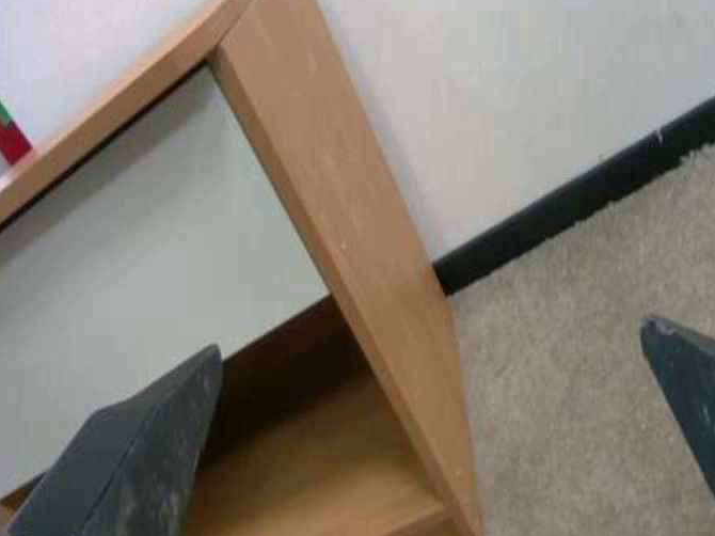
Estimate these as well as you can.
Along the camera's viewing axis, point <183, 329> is 0.44 meters out.
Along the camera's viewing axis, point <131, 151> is 0.37 meters out.
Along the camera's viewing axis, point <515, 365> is 0.64 meters out.
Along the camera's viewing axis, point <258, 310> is 0.43 meters out.
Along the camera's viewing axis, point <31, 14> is 0.67 meters out.
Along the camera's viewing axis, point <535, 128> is 0.73 meters out.
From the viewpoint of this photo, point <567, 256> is 0.71 meters away.
